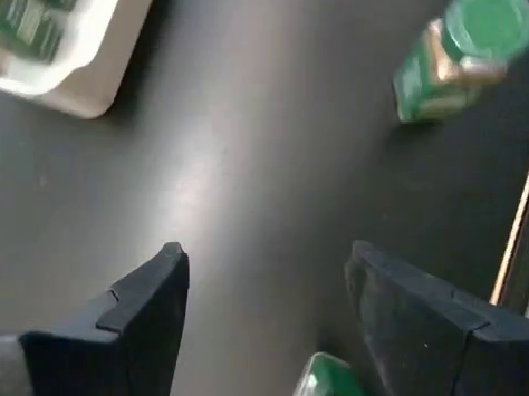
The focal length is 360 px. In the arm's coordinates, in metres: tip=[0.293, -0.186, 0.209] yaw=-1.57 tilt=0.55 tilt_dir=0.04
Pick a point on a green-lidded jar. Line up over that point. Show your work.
Green-lidded jar: pixel (464, 50)
Spot straight below the gripper: (253, 268)
Offset right in the picture ~ 0.124 m
Offset up in the picture ~ 0.123 m
Picture right, in the arm's axes = (cos(yaw), sin(yaw)) = (cos(-1.57), sin(-1.57)) = (0.001, -1.000)
Picture up, in the arm's axes = (-sin(yaw), cos(yaw)) = (1.000, 0.001)
Move = offset right * picture right + offset up * picture up = 0.124 * (0.001, -1.000) + 0.123 * (1.000, 0.001) = (0.123, -0.124) m
Goal = tip + move = (0.293, -0.186) + (0.123, -0.124) = (0.416, -0.310) m
Length of the move = sqrt(0.123**2 + (-0.124)**2) = 0.175 m
Lined up before moving (within 0.02 m)? 0.175 >= 0.02, so no
